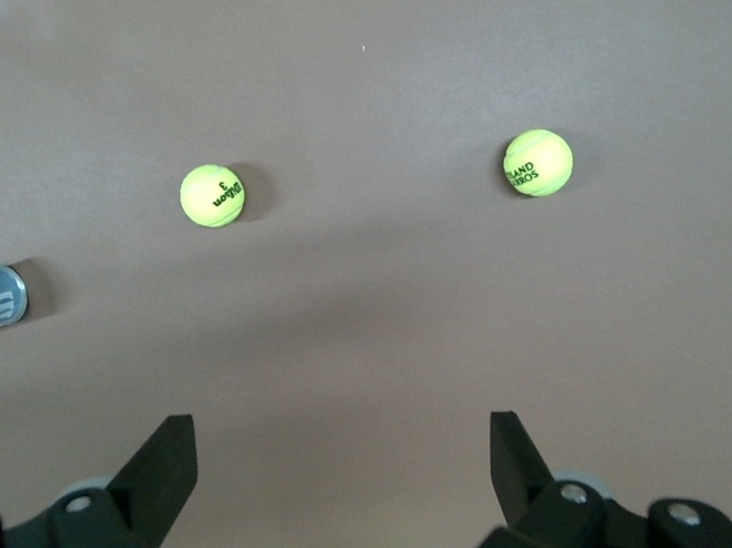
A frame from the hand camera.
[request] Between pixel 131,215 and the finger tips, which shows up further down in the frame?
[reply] the finger tips
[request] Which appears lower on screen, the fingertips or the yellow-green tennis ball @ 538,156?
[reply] the fingertips
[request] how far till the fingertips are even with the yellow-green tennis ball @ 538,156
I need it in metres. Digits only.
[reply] 0.342
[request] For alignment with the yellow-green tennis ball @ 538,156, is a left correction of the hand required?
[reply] no
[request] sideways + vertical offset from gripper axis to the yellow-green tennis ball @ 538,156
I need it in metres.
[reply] right 0.174 and up 0.103
